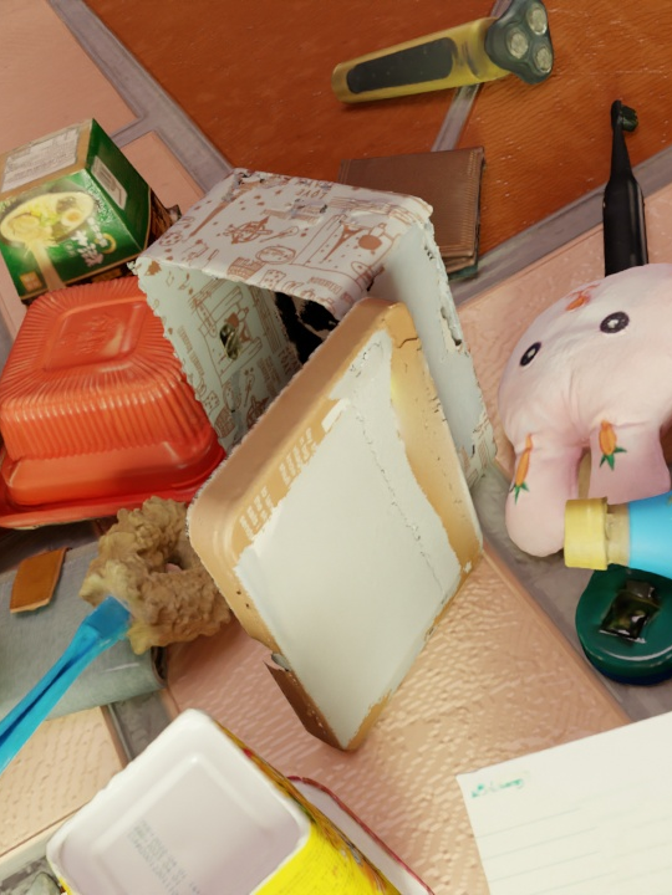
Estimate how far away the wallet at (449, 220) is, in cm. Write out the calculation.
Edge pixels: (337, 178), (482, 178)
Real size ~ 9.5 cm
Size in pixels = 482 - 337 = 145 px
Focal length ~ 1140 px
Distance = focal length * real size / size in pixels = 1140 * 9.5 / 145 = 74.7 cm
